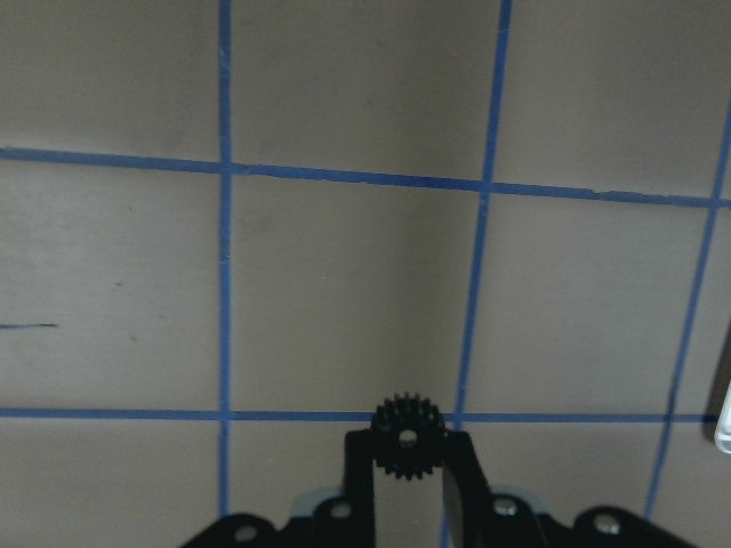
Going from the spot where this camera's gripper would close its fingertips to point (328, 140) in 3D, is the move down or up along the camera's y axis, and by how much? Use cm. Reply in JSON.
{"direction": "up", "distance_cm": 17.6}

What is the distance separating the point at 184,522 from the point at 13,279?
0.295 metres

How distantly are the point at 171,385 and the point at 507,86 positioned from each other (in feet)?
1.386

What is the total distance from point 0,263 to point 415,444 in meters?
0.472

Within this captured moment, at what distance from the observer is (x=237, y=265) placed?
19.26 inches

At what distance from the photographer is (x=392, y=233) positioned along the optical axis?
0.499 m

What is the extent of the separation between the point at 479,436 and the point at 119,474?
0.371 m

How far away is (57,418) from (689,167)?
661 millimetres

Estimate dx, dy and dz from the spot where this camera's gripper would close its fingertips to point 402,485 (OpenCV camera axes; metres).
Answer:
(0.022, 0.172, 0.409)

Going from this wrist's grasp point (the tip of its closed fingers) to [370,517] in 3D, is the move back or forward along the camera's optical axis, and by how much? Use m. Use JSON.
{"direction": "back", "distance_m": 0.047}

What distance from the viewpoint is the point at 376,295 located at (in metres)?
0.512

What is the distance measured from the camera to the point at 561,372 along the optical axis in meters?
0.557

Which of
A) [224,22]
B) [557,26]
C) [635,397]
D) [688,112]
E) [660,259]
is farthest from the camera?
[635,397]

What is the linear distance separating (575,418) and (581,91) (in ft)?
1.109

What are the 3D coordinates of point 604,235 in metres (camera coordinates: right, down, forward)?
(0.231, -0.035, 0.524)

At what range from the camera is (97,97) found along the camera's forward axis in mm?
440

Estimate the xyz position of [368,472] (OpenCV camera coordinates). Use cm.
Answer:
(-0.1, 5.1, 13.3)

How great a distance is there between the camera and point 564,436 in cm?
57.7

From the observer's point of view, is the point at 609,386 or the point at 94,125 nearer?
the point at 94,125

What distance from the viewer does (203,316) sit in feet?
1.632

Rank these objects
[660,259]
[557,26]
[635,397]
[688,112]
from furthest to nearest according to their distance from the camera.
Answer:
[635,397], [660,259], [688,112], [557,26]

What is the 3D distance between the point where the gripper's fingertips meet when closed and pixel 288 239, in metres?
0.352

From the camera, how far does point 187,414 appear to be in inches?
20.49

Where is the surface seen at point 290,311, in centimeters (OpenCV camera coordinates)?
(-7.8, 3.9, 50.6)

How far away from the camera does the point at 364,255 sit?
50.1 centimetres

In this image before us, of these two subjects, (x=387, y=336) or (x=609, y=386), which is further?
(x=609, y=386)
